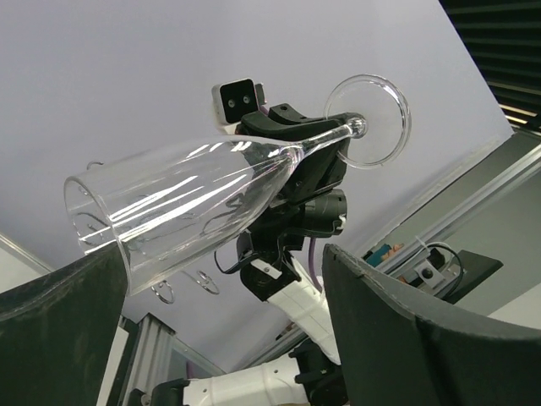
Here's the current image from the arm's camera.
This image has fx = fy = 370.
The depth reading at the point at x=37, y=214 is seventy-four centimetres.
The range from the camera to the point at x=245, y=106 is thirty-nine centimetres.
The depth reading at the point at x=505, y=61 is three hundred six centimetres.
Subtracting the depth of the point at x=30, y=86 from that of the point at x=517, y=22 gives one hundred ninety-eight centimetres.
